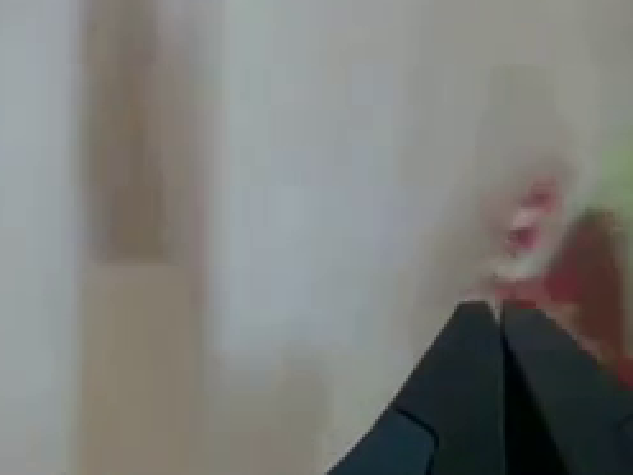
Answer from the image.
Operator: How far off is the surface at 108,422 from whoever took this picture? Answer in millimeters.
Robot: 286 millimeters
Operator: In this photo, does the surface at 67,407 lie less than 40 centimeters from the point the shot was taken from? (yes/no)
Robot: Yes
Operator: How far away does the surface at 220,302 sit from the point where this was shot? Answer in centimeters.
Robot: 30.3 centimeters
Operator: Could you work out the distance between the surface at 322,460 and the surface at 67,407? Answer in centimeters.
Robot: 8.9 centimeters
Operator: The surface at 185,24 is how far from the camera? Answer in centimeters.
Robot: 31.8 centimeters
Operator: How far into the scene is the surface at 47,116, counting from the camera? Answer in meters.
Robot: 0.299 meters
